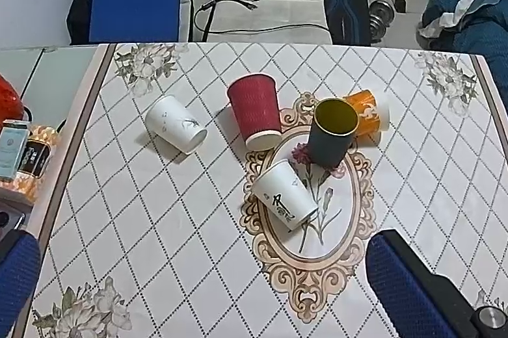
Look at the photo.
With the camera unmoved, the horizontal direction the orange cup @ (369, 110) must move in to be centred is left.
Carrying the red paper cup @ (255, 108) to the white cup @ (175, 123) means a horizontal move to the left in the frame.
To reach the red paper cup @ (255, 108), the dark green cup @ (332, 130) would have to move horizontally in the image, toward the left.
